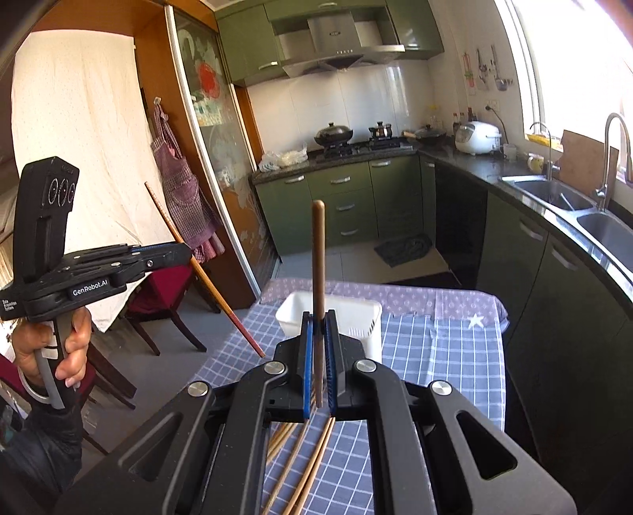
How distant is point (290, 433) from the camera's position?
322 millimetres

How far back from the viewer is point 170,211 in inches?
47.40

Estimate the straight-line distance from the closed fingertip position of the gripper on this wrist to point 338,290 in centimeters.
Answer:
47.8

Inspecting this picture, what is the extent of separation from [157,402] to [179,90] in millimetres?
1854

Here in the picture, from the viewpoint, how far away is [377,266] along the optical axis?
1.848 metres

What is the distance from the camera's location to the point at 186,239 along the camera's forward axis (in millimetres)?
1288

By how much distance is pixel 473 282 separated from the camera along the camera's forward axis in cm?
115.9

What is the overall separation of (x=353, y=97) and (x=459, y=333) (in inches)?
84.54

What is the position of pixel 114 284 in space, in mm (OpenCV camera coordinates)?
(-131, 15, 120)

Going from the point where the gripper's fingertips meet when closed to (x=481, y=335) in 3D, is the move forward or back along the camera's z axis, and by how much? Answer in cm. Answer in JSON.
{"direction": "forward", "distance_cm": 24.9}

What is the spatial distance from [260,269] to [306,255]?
537mm

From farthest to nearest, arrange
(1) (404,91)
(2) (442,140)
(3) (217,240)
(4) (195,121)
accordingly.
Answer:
(1) (404,91) → (2) (442,140) → (3) (217,240) → (4) (195,121)

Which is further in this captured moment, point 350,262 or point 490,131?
point 350,262

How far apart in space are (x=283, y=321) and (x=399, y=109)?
2.274m

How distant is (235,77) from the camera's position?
1.430m

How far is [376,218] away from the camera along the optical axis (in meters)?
1.910

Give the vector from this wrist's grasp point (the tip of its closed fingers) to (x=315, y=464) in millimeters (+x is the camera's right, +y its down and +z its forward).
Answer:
(1, 264, 138)

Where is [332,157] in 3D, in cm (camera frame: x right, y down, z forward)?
(13.5, -78.9, 174.2)

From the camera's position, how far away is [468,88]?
1.239m

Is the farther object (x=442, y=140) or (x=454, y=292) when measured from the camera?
(x=442, y=140)

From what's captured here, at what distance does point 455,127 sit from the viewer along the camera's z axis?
4.945 ft

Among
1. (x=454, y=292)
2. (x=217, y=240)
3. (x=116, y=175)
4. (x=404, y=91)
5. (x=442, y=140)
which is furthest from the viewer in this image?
(x=404, y=91)

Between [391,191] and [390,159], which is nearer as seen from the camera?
[390,159]

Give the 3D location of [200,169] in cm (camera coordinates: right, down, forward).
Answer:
(-61.9, -50.1, 116.0)

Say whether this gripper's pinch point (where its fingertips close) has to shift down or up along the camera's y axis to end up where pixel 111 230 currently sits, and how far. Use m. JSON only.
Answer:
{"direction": "up", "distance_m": 0.173}

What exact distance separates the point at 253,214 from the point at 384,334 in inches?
59.92

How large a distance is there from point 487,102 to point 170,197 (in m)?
2.165
